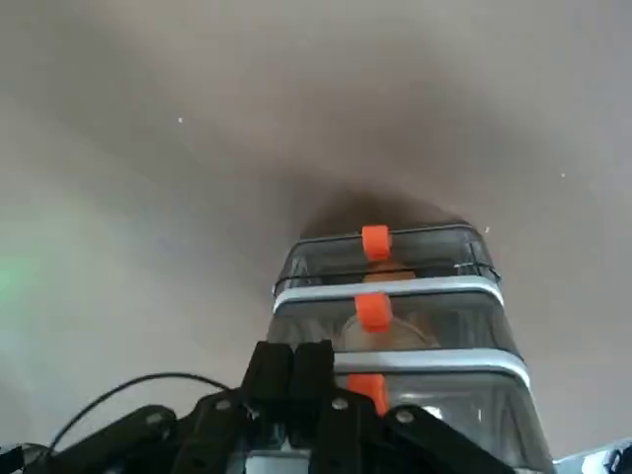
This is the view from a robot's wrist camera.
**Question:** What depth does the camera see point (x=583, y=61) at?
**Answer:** 182mm

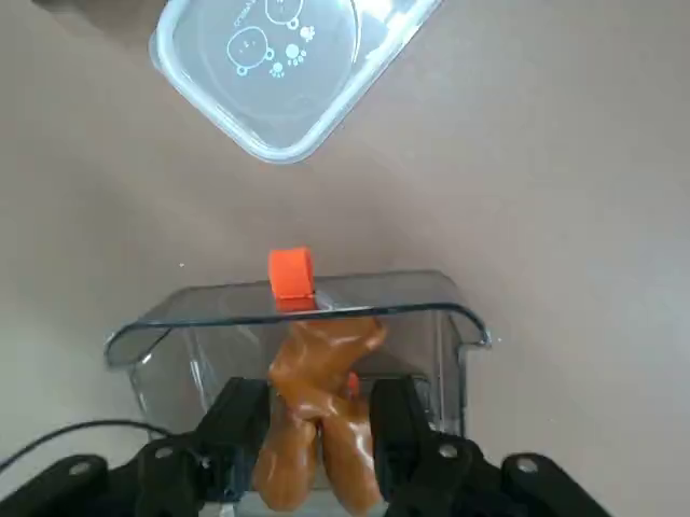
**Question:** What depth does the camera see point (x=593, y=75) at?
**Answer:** 233mm

